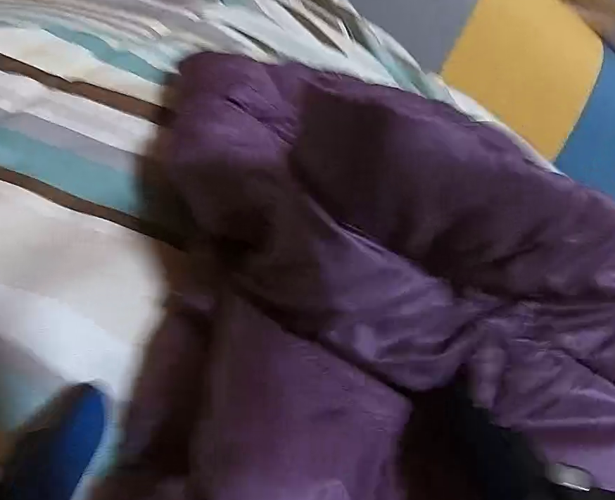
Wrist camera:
The spot at x=157, y=176 further away than the spot at x=84, y=202? -> yep
The spot at x=238, y=129 further away than the spot at x=174, y=381? -> yep
The spot at x=63, y=291 further away than the spot at x=150, y=471? -> yep
How long would a straight line from the spot at x=157, y=176 to the spot at x=150, y=471 be? -> about 13.5 cm
What distance is there between the spot at x=63, y=291 and the spot at x=238, y=129? -> about 10.2 cm
So how far away from us is the spot at x=540, y=484 in this picture? -> about 6.8 cm
